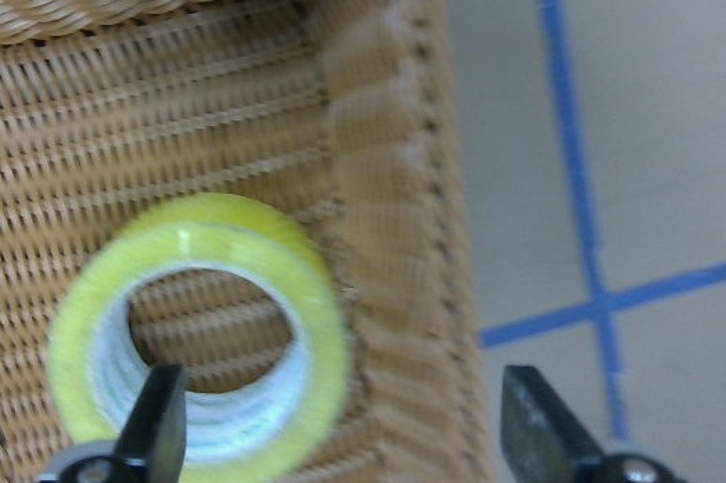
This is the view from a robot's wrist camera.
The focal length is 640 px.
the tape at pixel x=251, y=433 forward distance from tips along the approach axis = 83 millimeters
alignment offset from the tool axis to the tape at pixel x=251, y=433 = 28 millimeters left / 59 millimeters down
